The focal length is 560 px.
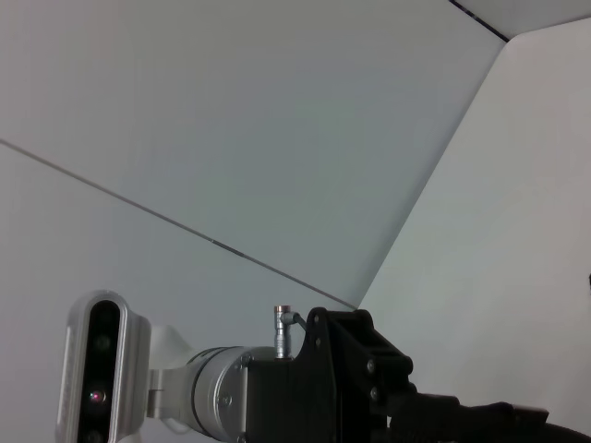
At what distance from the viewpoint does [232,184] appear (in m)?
0.691

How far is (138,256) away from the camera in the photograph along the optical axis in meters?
0.676

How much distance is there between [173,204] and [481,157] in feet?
1.205

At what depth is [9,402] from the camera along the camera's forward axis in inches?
26.11

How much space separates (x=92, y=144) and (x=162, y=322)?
0.229 metres

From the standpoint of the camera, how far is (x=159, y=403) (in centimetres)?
34.3

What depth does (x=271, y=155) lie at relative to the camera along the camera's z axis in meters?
0.698

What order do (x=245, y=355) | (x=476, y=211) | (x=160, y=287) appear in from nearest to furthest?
1. (x=245, y=355)
2. (x=476, y=211)
3. (x=160, y=287)

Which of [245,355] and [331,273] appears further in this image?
[331,273]

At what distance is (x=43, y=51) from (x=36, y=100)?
0.054 metres

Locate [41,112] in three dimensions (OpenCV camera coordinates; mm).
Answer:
(-289, -123, 625)

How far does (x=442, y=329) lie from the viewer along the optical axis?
22.08 inches

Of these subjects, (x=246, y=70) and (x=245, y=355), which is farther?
(x=246, y=70)

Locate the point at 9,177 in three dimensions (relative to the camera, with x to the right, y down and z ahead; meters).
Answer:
(-0.324, -0.050, 0.626)

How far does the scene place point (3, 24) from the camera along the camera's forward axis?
60.4cm

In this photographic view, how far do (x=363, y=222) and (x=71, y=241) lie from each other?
36.1 cm

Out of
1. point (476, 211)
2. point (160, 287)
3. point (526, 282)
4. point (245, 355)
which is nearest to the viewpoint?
point (245, 355)

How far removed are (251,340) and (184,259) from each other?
14.0cm

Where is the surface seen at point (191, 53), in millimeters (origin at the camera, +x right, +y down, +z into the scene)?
(-128, -198, 654)

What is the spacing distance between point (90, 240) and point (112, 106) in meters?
0.157

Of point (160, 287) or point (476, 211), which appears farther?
point (160, 287)

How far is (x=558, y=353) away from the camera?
0.425 m

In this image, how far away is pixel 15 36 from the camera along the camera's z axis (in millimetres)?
608
